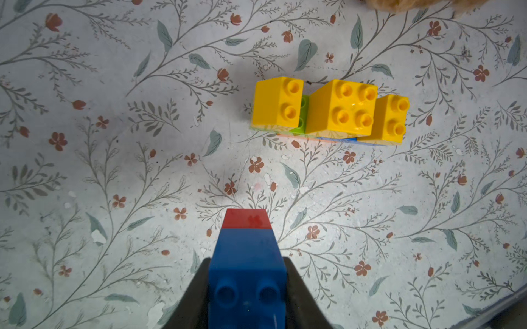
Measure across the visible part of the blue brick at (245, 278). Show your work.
True size: about 3.0 cm
Edge pixels: (208, 278), (286, 279)
Size in pixels = sqrt((286 - 208)^2 + (279 - 278)^2) = 78 px
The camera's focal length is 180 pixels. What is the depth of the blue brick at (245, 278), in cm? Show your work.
Depth = focal length * true size / size in pixels = 180 * 3.0 / 78 = 6.9 cm
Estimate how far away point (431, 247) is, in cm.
20.8
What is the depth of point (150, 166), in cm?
18.5
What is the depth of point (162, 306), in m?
0.20
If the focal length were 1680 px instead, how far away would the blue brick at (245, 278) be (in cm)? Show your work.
Depth = focal length * true size / size in pixels = 1680 * 3.0 / 78 = 64.6 cm
